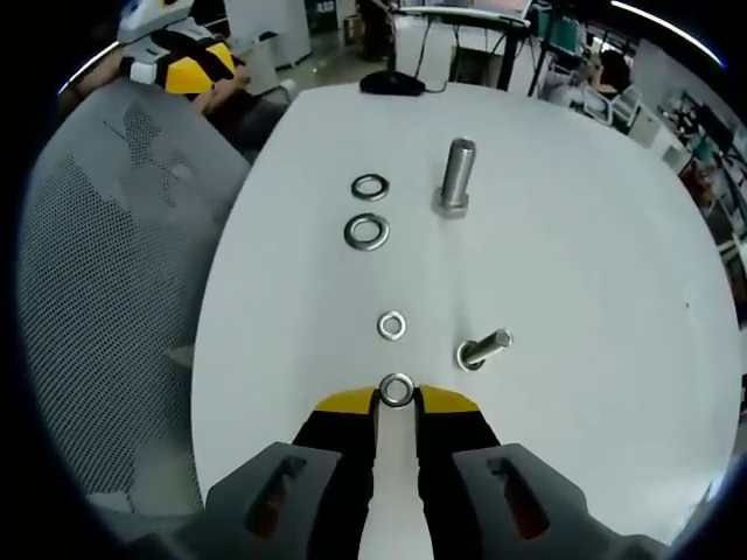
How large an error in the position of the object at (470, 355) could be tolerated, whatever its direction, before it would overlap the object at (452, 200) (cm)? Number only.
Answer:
10.5
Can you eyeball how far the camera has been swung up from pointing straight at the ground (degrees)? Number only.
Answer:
26
